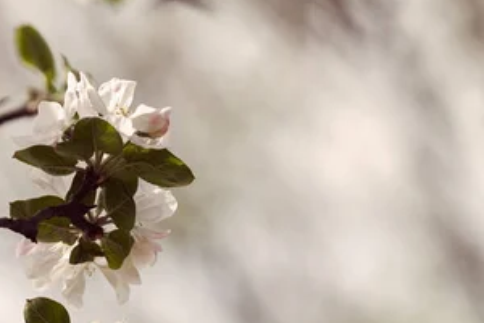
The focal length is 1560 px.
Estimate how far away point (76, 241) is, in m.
0.730
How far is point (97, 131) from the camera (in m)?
0.698
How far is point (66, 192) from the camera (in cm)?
72.3
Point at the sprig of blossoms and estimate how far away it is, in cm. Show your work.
Pixel: (97, 188)
Endpoints: (79, 306), (112, 79)
Size in the image = √((112 − 79)² + (306 − 79)²) = 229 px
Physical size ≈ 10.4 cm
Distance = focal length × physical size ÷ size in the image = 1560 × 10.4 ÷ 229 = 70.8 cm
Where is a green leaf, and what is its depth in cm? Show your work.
Pixel: (155, 167)
Endpoints: (123, 157), (194, 178)
Size in the image = √((194 − 123)² + (178 − 157)²) = 74 px
Physical size ≈ 3.4 cm
Distance = focal length × physical size ÷ size in the image = 1560 × 3.4 ÷ 74 = 71.7 cm
